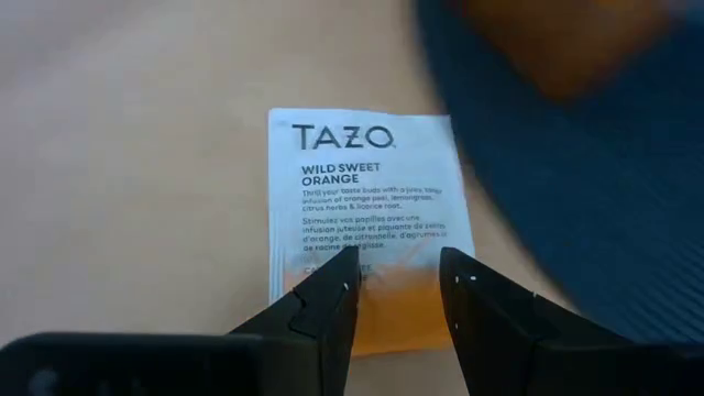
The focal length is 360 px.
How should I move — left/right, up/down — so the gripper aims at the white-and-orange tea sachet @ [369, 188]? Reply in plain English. In the plane perpendicular to the gripper's axis, the tool must move to align with the white-and-orange tea sachet by 0.2 inches left and 0.7 inches up.
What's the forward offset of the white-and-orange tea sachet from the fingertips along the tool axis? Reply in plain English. In the gripper's forward direction, the gap from the tips to the white-and-orange tea sachet measures 0.9 inches.
